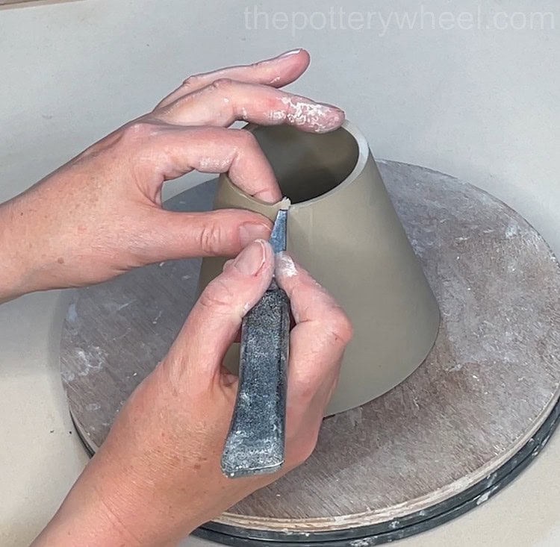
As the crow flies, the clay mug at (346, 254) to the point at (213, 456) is 5.1 inches.
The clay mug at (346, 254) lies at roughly 25.6 inches from the camera.
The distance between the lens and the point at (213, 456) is 22.8 inches.
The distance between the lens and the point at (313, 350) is 22.5 inches.
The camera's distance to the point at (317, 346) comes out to 22.5 inches.
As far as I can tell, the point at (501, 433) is 26.3 inches from the camera.
